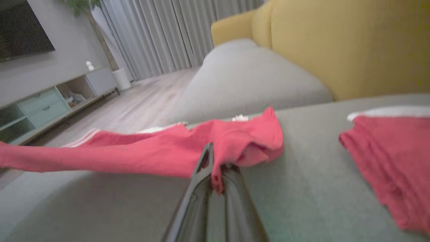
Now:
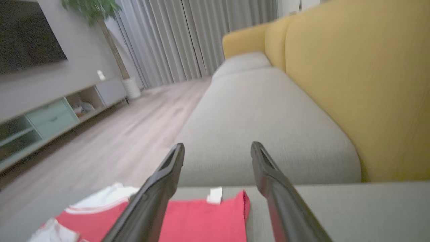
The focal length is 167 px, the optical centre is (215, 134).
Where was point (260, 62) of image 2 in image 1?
[248, 44]
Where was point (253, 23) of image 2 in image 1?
[240, 12]
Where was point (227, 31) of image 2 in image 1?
[215, 20]
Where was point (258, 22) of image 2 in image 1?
[245, 11]
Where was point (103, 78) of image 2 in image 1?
[92, 68]
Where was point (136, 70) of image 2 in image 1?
[125, 62]
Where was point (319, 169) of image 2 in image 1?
[301, 105]
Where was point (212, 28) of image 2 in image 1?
[200, 17]
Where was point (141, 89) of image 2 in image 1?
[130, 81]
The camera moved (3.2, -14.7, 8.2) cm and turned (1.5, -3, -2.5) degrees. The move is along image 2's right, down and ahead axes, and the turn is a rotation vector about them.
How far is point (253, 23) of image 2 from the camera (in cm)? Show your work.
Same point in image 1: (240, 12)
Lens distortion: small
With the camera's turn undone = (240, 12) rotated by (-1.5, 3, 2.5) degrees = (254, 19)
Disparity in y = 19 - 23 = -4 px, too small to triangulate
Depth by eye ≈ 288.3 cm
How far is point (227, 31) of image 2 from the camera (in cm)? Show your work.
Same point in image 1: (215, 20)
Lens distortion: small
With the camera's turn undone = (215, 20) rotated by (-1.5, 3, 2.5) degrees = (228, 26)
Disparity in y = 26 - 31 = -5 px, too small to triangulate
Depth by eye ≈ 298.9 cm
